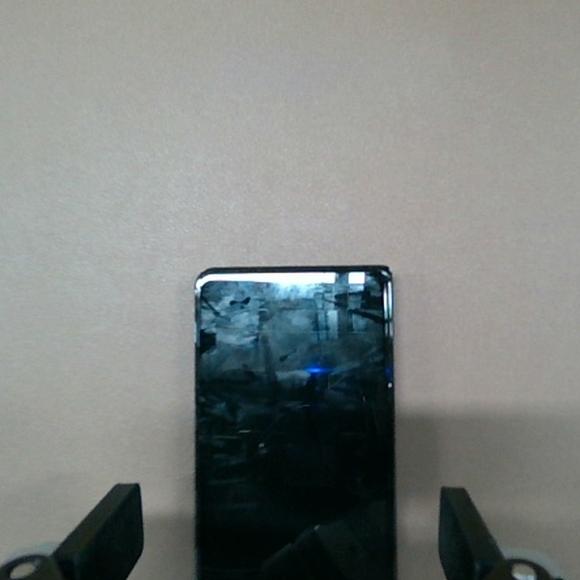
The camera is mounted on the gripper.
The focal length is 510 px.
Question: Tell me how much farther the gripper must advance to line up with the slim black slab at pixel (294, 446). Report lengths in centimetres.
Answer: approx. 1.8 cm

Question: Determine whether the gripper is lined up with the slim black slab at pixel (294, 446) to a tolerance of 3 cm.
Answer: yes

